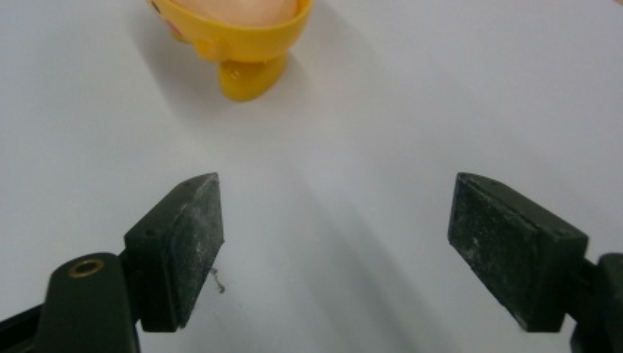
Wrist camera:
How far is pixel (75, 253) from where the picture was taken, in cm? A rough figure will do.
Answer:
14 cm
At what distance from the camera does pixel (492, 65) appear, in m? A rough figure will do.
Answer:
0.19 m
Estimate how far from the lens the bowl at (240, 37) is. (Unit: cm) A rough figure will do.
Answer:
13 cm
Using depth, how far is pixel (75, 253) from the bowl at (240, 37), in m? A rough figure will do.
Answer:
0.12 m
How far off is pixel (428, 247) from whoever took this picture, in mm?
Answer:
138 mm
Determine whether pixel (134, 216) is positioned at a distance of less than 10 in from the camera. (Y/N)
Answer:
Y
